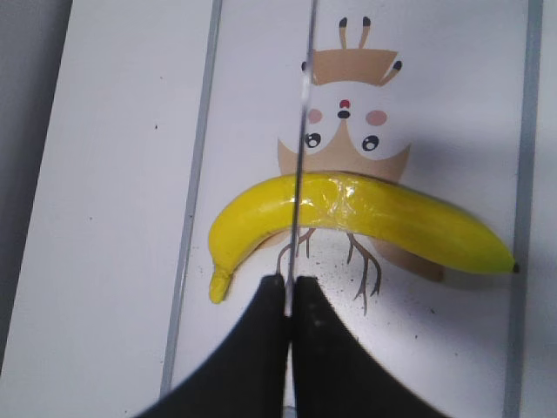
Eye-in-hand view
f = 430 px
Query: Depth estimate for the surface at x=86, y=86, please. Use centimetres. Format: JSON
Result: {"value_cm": 36.0}
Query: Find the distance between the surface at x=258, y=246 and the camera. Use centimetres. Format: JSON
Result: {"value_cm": 29.4}
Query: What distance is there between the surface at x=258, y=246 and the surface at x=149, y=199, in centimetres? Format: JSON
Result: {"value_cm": 10.0}
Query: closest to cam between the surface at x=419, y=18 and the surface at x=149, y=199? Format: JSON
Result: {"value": "surface at x=419, y=18"}
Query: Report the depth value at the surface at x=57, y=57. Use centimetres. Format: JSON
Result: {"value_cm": 38.8}
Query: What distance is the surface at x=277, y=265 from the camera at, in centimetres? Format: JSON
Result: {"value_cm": 28.9}
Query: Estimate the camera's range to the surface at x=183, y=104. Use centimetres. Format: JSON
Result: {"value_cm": 33.0}
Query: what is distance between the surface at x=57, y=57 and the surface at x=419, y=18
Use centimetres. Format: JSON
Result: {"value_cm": 31.1}
